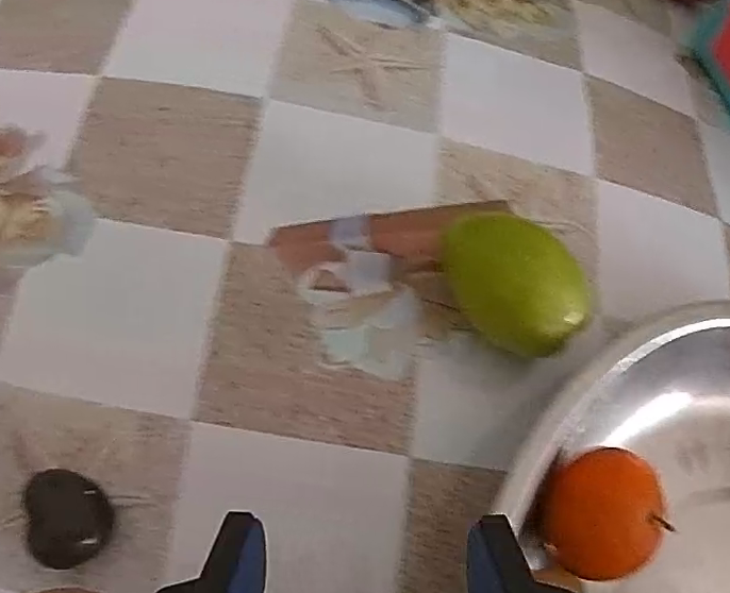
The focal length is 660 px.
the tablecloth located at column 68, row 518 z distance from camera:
14.9 cm
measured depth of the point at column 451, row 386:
20.4 cm
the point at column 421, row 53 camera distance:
26.0 cm
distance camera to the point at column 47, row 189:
20.5 cm
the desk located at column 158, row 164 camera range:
21.7 cm
